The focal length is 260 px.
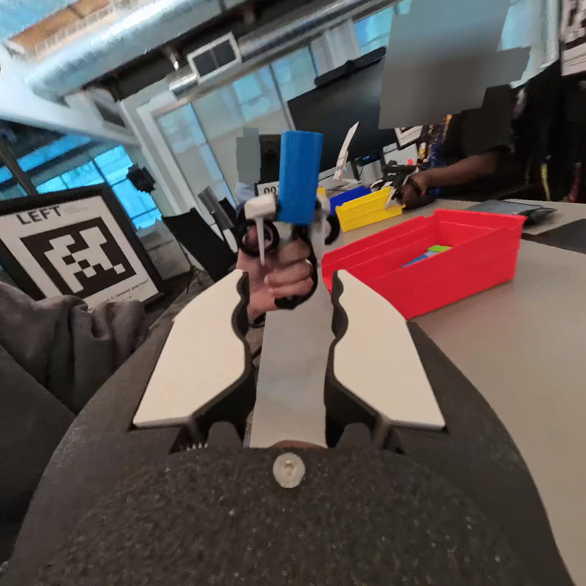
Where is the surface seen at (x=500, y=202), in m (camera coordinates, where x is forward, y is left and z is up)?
(0.664, -0.539, 0.234)

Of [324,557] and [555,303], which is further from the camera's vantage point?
[555,303]

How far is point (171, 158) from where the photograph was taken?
466.2cm

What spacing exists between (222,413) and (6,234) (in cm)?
66.0

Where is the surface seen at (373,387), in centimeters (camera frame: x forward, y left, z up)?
(7.0, -2.2, -2.6)

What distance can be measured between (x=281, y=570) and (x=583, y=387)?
358mm

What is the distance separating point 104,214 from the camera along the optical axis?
23.66 inches

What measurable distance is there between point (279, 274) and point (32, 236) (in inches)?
21.26

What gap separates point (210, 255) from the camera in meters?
1.333

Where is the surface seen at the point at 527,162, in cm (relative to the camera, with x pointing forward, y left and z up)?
(111.0, -101.8, 56.2)

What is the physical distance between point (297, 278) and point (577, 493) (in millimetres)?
283

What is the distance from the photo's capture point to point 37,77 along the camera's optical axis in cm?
258.2

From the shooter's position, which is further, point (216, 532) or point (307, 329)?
point (307, 329)

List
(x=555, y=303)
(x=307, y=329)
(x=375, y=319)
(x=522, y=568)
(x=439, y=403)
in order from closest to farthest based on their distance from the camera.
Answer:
(x=522, y=568) → (x=439, y=403) → (x=375, y=319) → (x=555, y=303) → (x=307, y=329)

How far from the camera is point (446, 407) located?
65 mm

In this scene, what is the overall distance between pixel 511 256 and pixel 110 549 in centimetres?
52.5

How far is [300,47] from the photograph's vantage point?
410.8 centimetres

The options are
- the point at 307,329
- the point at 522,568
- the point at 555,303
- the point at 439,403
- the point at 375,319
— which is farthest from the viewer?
the point at 307,329

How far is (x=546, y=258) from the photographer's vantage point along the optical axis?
0.446m

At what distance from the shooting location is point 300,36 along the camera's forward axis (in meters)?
3.660

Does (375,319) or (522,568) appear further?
(375,319)

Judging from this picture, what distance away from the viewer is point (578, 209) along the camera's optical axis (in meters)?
0.548

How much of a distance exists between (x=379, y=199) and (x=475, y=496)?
3.836ft
